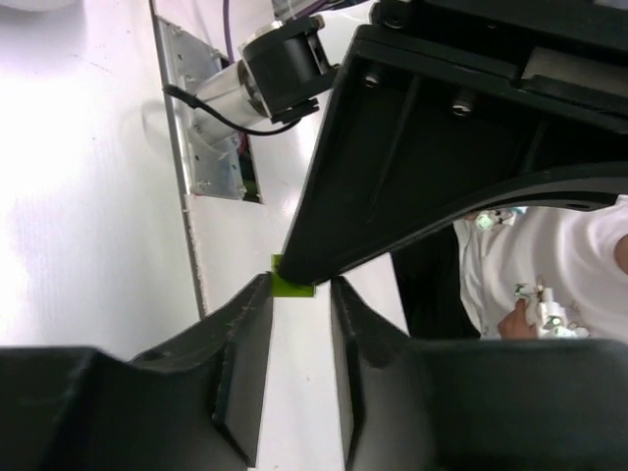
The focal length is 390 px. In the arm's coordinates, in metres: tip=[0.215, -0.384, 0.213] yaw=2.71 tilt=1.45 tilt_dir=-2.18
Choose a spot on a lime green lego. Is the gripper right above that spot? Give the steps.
Lime green lego: at (285, 288)
Going straight down, the gripper lands at: (45, 350)
Gap right in the picture ≈ -0.007 m, after correcting for the viewing angle (in raw pixels, the point is right of the landing spot)
Gap up in the picture ≈ -0.003 m
Picture right, in the arm's axes = (cos(yaw), sin(yaw)) = (cos(2.71), sin(2.71)) = (-0.908, 0.418)
Picture up, in the arm's axes = (-sin(yaw), cos(yaw)) = (-0.418, -0.908)
Move = gap right · picture right + gap up · picture up = -0.007 · (-0.908, 0.418) + (-0.003) · (-0.418, -0.908) = (0.008, 0.000) m
Target = tip + move = (0.215, -0.384) + (0.008, 0.000) = (0.223, -0.384) m
Length of the move = √(0.008² + 0.000²) = 0.008 m
Lined up (within 0.02 m)? 0.008 < 0.02, so yes
